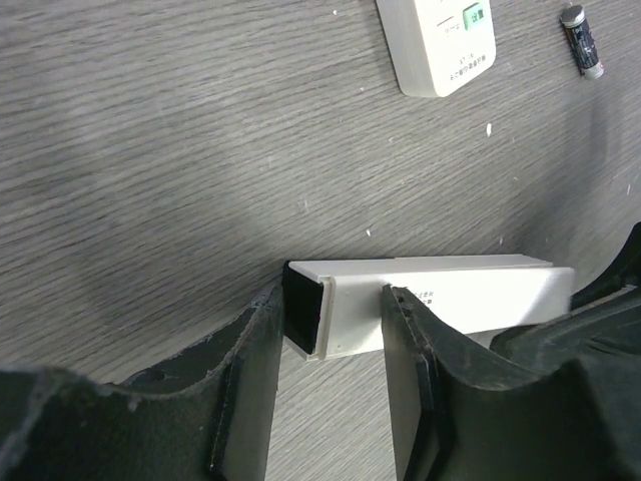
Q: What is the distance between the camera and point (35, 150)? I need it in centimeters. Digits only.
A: 10.5
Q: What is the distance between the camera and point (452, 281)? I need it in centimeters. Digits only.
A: 16.8
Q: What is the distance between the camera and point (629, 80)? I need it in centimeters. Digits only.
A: 26.4
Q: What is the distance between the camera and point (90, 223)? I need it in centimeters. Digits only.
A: 11.6
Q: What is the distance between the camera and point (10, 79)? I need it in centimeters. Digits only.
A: 9.9
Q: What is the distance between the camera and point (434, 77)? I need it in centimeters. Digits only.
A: 14.4
